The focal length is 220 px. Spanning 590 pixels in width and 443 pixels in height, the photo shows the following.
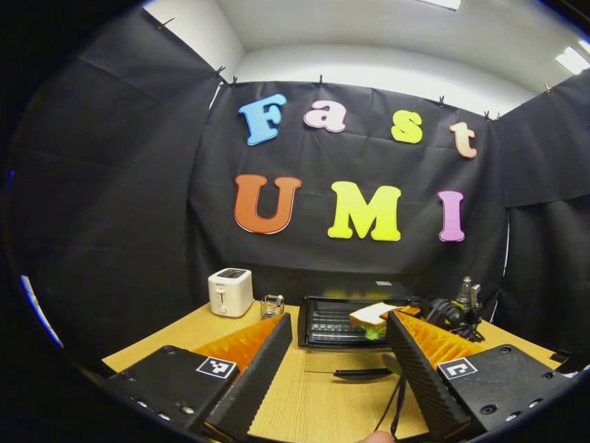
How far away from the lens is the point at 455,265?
32.81 inches

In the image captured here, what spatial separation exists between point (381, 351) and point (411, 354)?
532mm

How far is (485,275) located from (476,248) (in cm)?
17.7

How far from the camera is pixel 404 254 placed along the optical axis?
876mm

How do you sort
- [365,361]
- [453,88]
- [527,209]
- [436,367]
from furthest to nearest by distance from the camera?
[453,88]
[527,209]
[365,361]
[436,367]

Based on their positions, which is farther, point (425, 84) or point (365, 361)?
point (425, 84)

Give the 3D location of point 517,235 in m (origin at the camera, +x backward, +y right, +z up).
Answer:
(-0.654, 1.076, -0.087)

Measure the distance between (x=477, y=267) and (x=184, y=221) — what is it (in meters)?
1.43

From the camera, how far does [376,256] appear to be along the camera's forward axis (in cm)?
89.0

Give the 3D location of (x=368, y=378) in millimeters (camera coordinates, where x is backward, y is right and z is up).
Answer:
(-345, 133, -397)

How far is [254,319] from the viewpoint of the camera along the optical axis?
0.68 meters

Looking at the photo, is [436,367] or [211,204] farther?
[211,204]

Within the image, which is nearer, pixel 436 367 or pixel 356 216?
pixel 436 367

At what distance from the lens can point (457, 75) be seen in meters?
0.99

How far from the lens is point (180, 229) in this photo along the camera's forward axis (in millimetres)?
907

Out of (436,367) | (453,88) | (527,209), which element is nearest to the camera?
(436,367)

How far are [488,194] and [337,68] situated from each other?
1.27m

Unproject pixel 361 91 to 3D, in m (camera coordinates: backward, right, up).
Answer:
(-1.016, 0.338, 0.857)

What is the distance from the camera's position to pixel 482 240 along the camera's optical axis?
0.79 m

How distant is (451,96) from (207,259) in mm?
1846

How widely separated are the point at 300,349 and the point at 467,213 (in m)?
1.01

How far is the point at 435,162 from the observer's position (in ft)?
2.98

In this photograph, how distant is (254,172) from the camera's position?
995mm
